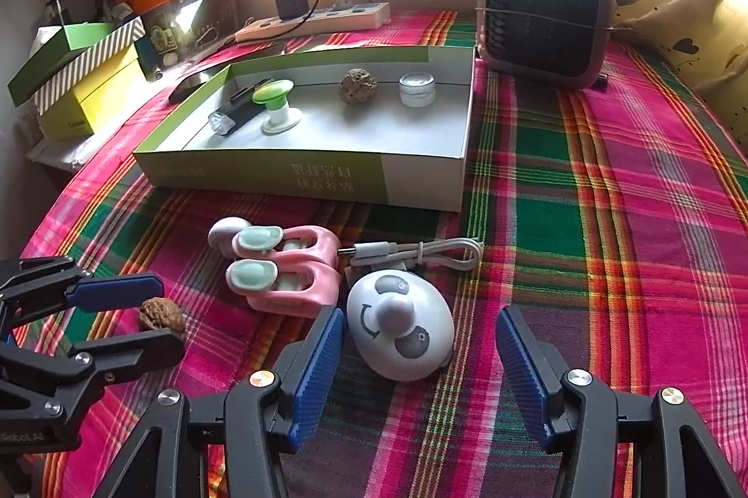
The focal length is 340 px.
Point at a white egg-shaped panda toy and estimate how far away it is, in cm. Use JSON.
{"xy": [399, 321], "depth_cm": 10.8}
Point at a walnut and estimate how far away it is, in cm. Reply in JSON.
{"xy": [357, 88], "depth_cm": 22.8}
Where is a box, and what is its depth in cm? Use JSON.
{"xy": [324, 163], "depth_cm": 15.9}
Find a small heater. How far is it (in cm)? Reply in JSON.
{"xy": [544, 9], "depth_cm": 21.2}
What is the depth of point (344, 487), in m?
0.091
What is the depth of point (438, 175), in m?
0.153
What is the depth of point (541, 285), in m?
0.141
